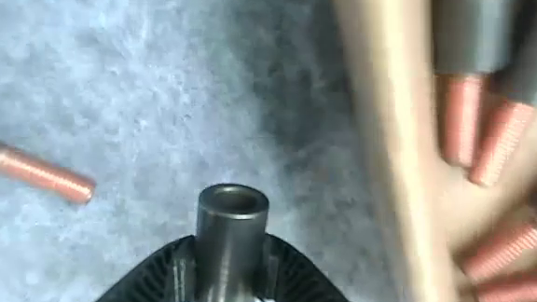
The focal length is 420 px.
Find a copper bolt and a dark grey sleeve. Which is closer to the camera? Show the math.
Copper bolt: pixel (22, 168), depth: about 13.2 cm
Dark grey sleeve: pixel (231, 221), depth: about 10.0 cm
Depths: 10.0 < 13.2
Closer: dark grey sleeve
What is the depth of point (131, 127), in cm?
13.1
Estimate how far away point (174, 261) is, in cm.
10.8
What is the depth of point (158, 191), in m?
0.142
